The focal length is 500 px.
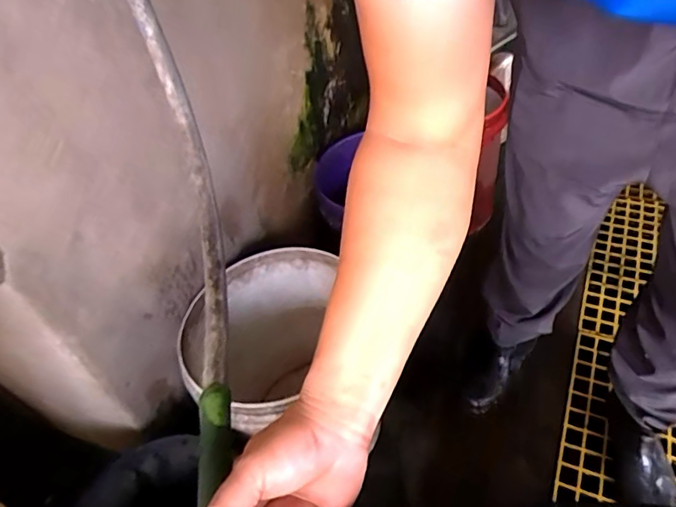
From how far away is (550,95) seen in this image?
0.532m

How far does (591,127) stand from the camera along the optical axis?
20.52 inches

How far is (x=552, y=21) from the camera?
458 mm

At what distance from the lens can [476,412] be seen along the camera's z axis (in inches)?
40.42

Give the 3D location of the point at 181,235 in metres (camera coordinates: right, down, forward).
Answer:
(-0.243, -0.033, 0.863)

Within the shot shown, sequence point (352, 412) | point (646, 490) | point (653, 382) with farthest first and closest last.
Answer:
point (646, 490)
point (653, 382)
point (352, 412)

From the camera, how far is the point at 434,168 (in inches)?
14.86

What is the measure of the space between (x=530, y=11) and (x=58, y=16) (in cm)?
52.5

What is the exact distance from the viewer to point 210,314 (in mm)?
488

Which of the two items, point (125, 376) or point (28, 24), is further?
point (125, 376)

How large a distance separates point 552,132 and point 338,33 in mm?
719

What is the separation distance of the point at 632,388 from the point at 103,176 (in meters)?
0.848

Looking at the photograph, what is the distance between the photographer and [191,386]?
31.27 inches

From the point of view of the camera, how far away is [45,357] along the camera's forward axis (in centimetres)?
75.1

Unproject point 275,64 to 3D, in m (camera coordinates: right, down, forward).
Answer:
(-0.111, -0.362, 0.964)

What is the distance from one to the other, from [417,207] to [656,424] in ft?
2.227

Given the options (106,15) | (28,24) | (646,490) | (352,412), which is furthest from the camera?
(646,490)

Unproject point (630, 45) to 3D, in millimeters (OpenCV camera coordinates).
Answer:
(274, -195, 422)

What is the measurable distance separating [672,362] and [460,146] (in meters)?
0.537

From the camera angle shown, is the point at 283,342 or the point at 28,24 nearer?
the point at 28,24

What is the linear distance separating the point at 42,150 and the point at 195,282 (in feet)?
1.116

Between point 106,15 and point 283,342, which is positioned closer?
point 106,15

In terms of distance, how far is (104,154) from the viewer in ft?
2.290
